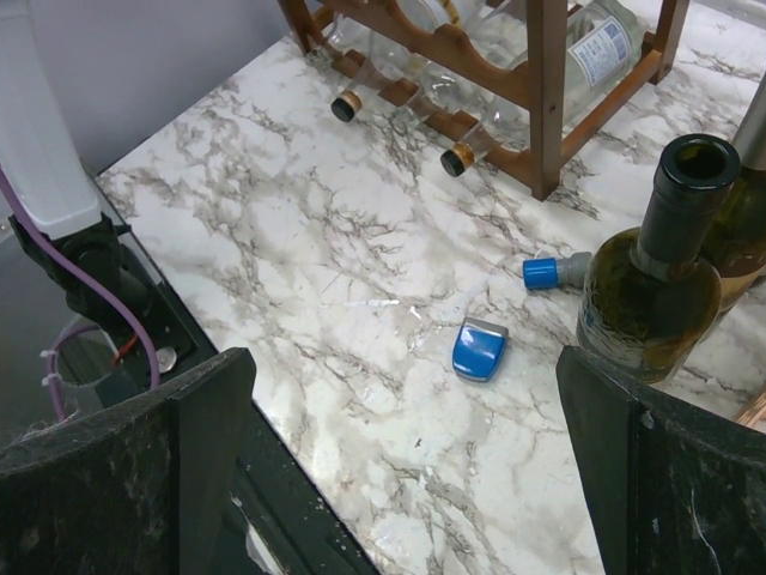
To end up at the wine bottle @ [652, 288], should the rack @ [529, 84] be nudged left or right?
right

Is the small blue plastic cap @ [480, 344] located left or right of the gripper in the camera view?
right

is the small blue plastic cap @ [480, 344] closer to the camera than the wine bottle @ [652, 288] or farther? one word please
farther

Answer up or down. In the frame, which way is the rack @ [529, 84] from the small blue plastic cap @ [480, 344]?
up

